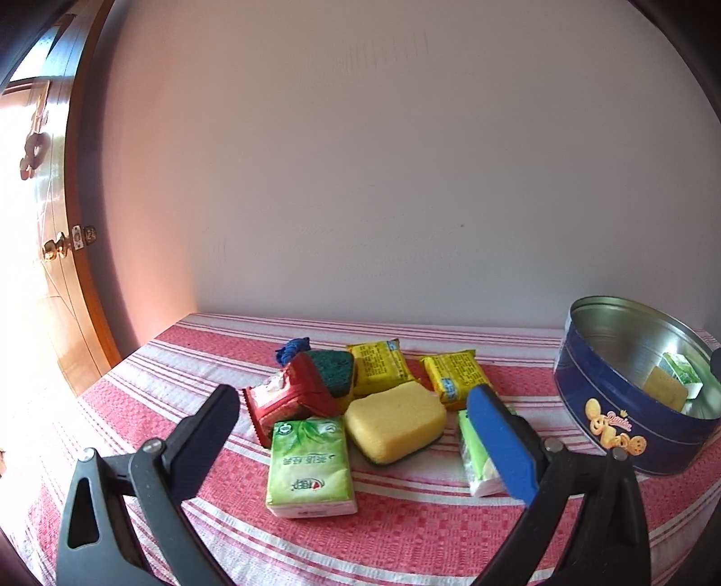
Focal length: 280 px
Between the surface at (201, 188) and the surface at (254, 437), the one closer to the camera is the surface at (254, 437).
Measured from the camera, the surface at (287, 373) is 204 mm away.
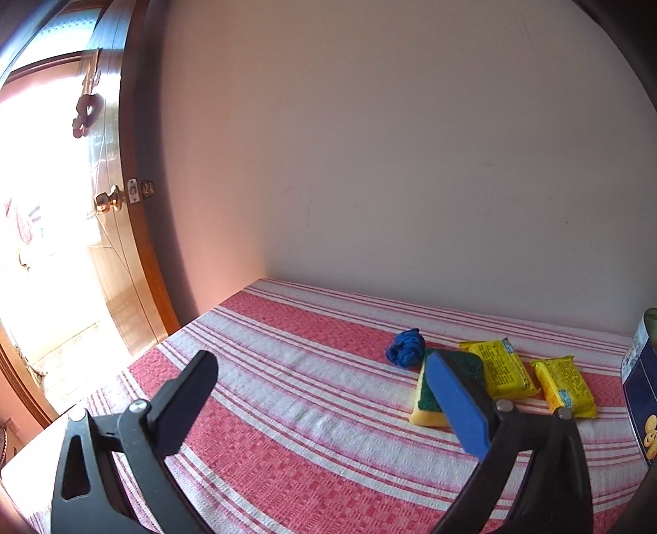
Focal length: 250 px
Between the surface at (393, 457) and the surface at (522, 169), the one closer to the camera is the surface at (393, 457).
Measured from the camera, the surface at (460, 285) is 299 mm away.
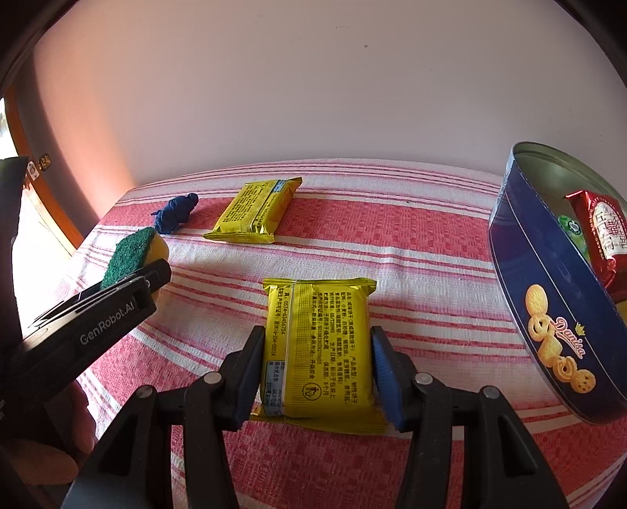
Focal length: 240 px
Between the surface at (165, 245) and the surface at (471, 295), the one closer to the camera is the surface at (471, 295).
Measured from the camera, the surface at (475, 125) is 188 mm away.
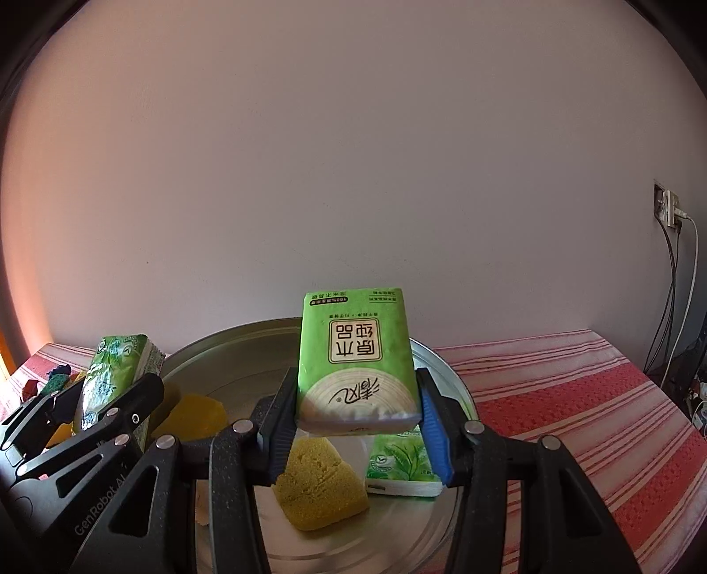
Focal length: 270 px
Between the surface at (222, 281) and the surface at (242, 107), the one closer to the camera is the surface at (242, 107).
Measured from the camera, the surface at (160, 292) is 312 mm away.
